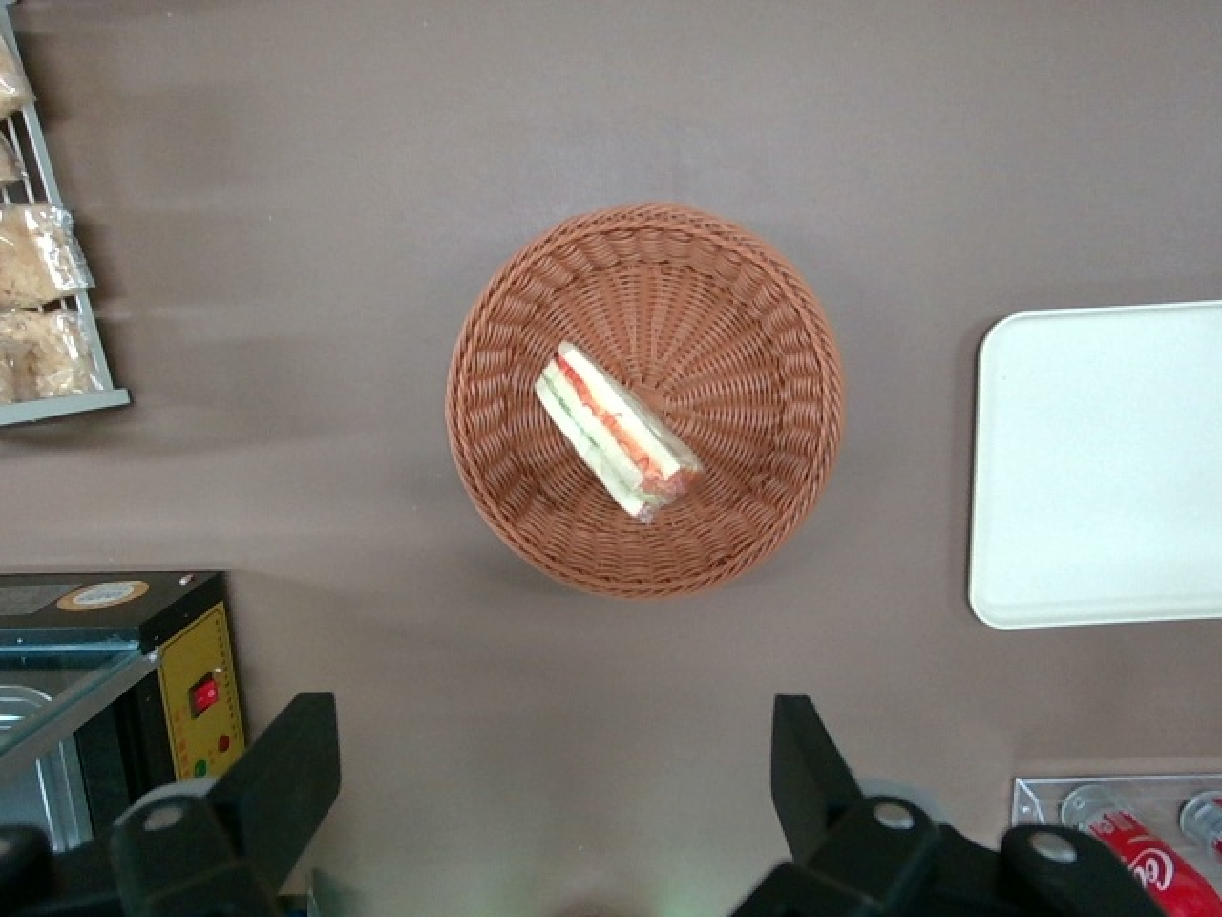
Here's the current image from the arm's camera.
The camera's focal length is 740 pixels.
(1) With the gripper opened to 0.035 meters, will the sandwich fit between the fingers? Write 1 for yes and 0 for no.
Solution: 0
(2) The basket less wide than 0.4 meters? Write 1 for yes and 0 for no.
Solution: 1
